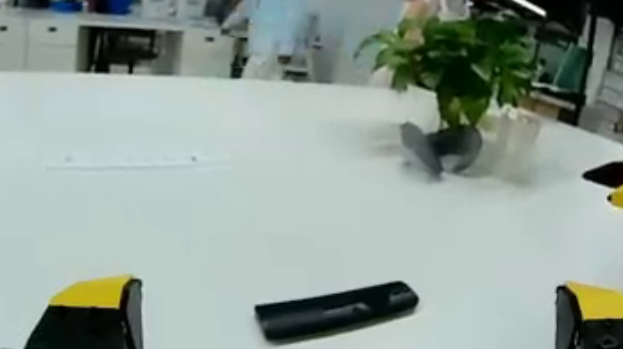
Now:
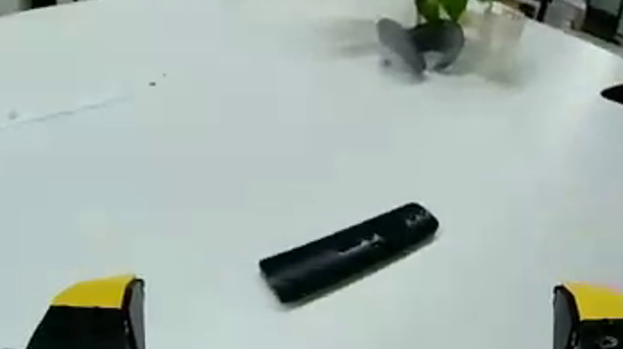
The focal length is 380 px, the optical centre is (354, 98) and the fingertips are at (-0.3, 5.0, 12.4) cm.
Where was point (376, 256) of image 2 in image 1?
[361, 318]
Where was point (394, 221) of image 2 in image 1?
[380, 293]
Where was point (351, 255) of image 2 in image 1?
[338, 315]
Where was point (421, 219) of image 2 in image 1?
[404, 295]
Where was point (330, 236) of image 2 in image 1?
[321, 297]
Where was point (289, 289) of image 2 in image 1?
[279, 334]
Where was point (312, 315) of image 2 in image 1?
out of view
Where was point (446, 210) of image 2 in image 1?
[433, 290]
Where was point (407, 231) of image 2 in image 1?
[389, 303]
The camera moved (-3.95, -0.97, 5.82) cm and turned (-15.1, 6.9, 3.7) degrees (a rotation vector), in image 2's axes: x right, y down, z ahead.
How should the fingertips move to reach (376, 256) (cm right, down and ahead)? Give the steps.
Same point in image 1: (361, 318)
Lens distortion: too large to triangulate
Depth ≈ 26.4 cm
Right of the camera ≈ 1.6 cm
Down from the camera ≈ 11.7 cm
From the fingertips = (right, down, depth) - fingertips = (1.6, 11.7, 26.4) - (-0.3, 5.0, 12.4) = (1.9, 6.7, 14.0) cm
Between the fingers? no
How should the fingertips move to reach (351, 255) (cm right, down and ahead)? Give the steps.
Same point in image 1: (338, 315)
Lens distortion: too large to triangulate
Depth ≈ 25.7 cm
Right of the camera ≈ -0.2 cm
Down from the camera ≈ 11.2 cm
From the fingertips = (right, down, depth) - fingertips = (-0.2, 11.2, 25.7) - (-0.3, 5.0, 12.4) = (0.1, 6.2, 13.3) cm
Between the fingers? no
